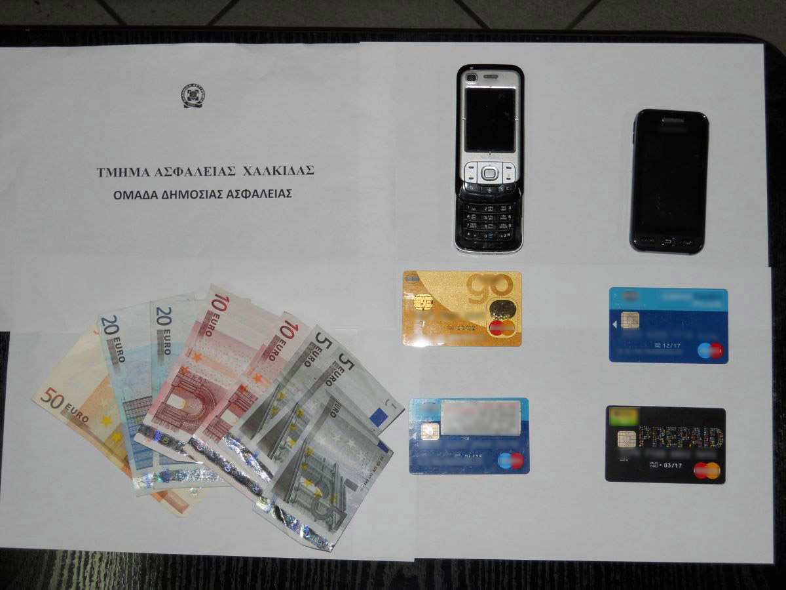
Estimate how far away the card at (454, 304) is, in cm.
75.0
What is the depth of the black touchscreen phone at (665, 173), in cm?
75.3
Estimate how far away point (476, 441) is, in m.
0.744
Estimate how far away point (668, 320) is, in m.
0.750
